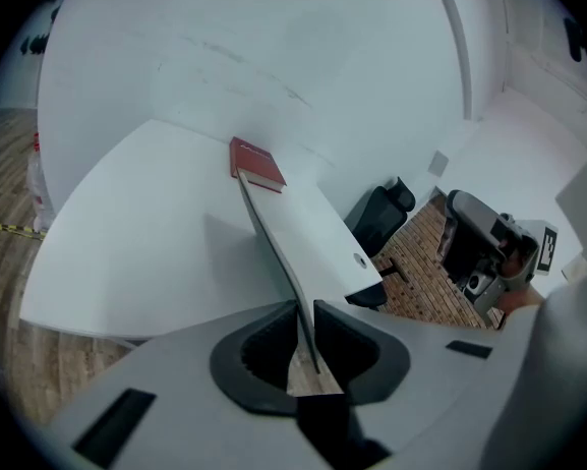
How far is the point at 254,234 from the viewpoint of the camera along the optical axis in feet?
0.952

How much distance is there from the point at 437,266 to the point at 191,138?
198.1 cm

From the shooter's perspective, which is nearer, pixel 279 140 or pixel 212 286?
pixel 212 286

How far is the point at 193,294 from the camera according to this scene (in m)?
0.160

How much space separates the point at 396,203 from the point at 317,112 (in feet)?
3.168

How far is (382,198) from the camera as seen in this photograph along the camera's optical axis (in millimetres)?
1009

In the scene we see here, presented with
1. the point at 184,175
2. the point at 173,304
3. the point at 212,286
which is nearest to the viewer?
the point at 173,304

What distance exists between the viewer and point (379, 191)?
38.25 inches

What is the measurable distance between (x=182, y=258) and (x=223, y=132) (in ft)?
1.670

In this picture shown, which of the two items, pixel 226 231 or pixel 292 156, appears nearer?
pixel 226 231

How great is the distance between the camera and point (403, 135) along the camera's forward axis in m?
0.708

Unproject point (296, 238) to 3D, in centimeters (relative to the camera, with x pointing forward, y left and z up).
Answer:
(36.0, -0.7, -0.8)

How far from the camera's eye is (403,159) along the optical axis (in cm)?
87.6

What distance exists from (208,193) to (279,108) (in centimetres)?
43.5

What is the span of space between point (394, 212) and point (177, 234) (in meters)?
1.363

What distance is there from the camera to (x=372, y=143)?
0.710 meters

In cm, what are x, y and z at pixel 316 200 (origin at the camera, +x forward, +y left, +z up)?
(64.3, -10.0, 14.7)

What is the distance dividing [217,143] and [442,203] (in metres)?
1.899

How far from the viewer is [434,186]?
1092 mm

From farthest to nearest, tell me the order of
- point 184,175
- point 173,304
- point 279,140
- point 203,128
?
point 279,140 → point 203,128 → point 184,175 → point 173,304

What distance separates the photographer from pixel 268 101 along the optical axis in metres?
0.431

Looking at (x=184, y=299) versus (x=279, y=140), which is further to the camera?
(x=279, y=140)

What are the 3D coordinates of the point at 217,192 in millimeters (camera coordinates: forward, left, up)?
(308, 166, 90)
